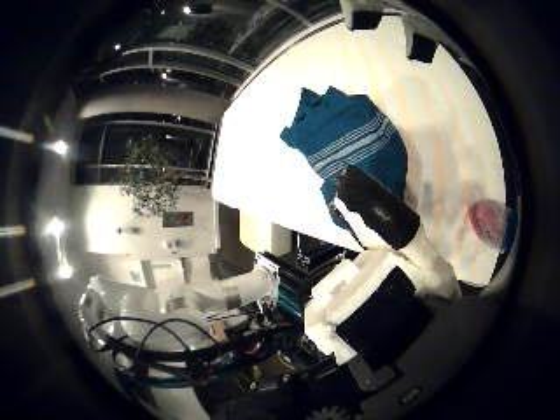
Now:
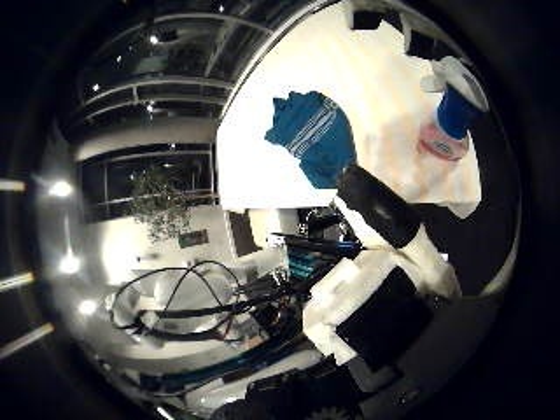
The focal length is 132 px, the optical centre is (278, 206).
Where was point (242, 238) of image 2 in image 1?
[228, 231]
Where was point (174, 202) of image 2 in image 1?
[165, 177]
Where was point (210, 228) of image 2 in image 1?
[197, 212]
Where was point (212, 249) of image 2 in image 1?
[195, 234]
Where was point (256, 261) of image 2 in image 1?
[241, 288]
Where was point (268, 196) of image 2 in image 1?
[268, 207]
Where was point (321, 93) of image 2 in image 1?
[371, 101]
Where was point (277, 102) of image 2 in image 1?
[308, 95]
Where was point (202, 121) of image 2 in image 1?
[211, 99]
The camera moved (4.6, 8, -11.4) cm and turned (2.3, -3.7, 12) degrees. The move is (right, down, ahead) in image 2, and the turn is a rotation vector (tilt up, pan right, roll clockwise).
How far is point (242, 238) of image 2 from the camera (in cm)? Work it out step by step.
Match in image 1: (228, 231)
Lens distortion: small
Corrected for the turn = (228, 231) rotated by (-2.3, 3.7, -12) degrees = (244, 245)
Disparity in y = 245 - 238 = 7 px, too small to triangulate
Depth by eye ≈ 315.8 cm
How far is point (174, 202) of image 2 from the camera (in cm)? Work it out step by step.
Match in image 1: (165, 177)
Lens distortion: too large to triangulate
Depth by eye ≈ 184.0 cm
